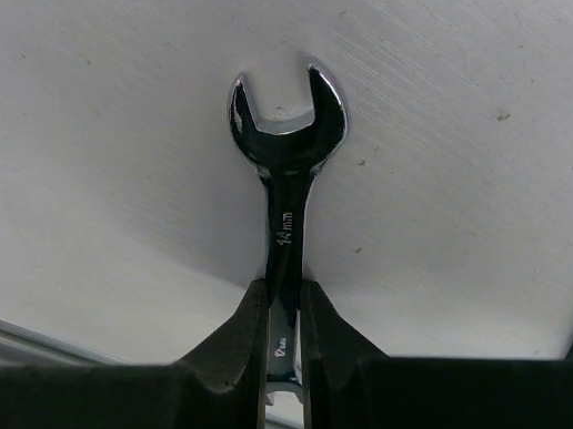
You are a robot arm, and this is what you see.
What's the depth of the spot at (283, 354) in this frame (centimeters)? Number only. 14.6
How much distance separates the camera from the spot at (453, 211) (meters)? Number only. 0.123
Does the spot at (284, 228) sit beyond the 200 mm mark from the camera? no
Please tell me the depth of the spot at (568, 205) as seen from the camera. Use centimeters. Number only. 11.9
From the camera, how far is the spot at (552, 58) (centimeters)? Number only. 9.5
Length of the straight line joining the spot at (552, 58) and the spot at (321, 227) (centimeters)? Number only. 7.0
